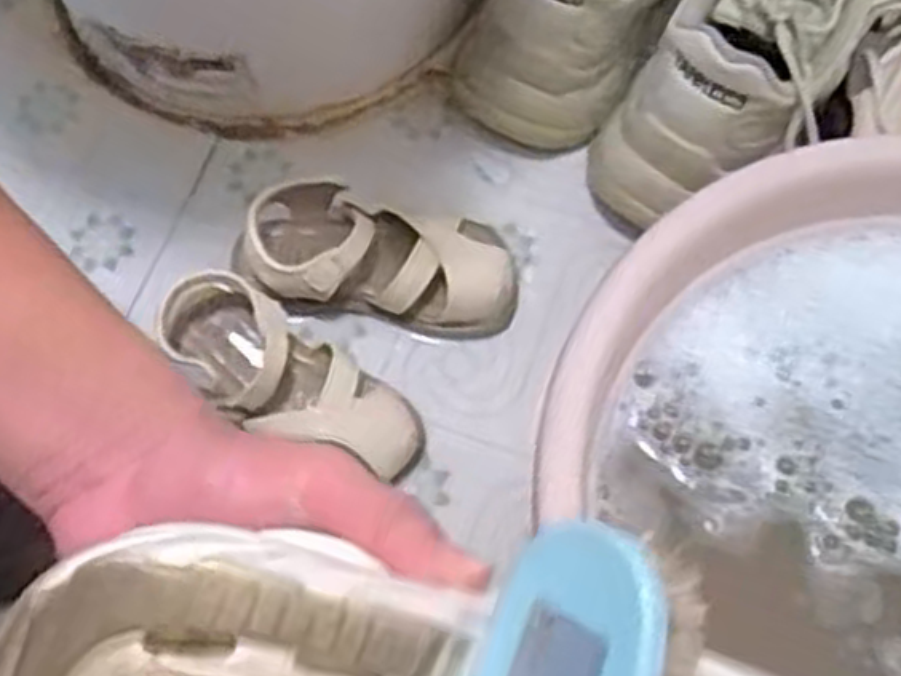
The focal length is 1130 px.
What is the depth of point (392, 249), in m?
0.610
